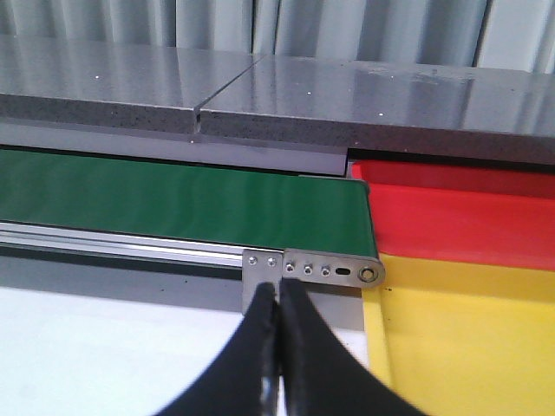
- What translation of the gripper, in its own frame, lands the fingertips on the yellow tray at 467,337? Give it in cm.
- 15.5 cm right, then 16.2 cm down, then 19.6 cm forward
